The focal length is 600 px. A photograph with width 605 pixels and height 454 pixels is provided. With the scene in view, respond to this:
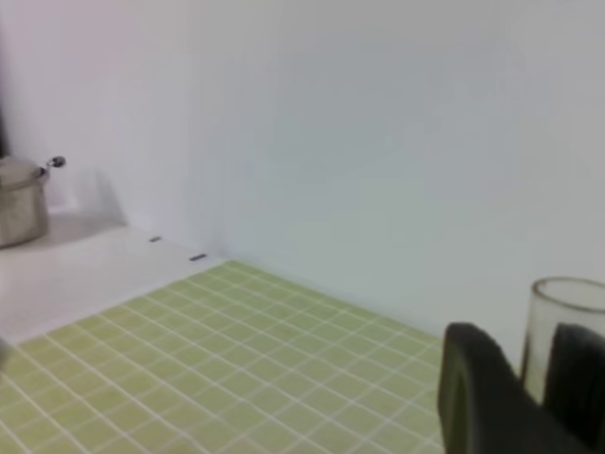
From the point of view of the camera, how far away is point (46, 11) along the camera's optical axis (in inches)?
49.77

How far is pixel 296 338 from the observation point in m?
0.793

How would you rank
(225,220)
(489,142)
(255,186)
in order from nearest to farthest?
(489,142) → (255,186) → (225,220)

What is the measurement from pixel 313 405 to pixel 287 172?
14.85 inches

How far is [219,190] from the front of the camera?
3.386ft

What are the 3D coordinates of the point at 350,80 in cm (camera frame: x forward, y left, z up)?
(78.4, -6.2, 19.0)

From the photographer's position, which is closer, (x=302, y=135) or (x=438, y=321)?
(x=438, y=321)

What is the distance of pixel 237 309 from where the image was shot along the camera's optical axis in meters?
0.875

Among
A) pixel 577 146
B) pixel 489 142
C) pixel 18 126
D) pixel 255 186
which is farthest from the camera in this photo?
pixel 18 126

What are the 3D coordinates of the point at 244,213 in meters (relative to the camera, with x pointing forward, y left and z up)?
(1.001, 0.097, 0.023)

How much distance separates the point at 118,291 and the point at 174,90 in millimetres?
360

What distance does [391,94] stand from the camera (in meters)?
0.748

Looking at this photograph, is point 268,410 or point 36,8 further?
point 36,8

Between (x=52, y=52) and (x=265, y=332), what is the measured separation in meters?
0.859

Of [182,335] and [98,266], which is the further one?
[98,266]

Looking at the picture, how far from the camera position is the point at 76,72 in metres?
1.248

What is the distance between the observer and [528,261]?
2.243 ft

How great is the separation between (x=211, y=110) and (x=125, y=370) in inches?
18.01

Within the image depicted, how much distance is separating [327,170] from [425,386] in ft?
1.073

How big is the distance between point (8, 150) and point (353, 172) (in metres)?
1.159

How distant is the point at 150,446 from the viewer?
59.0 centimetres

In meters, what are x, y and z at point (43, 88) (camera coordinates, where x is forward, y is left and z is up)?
(1.366, 0.588, 0.315)

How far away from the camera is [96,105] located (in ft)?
4.027
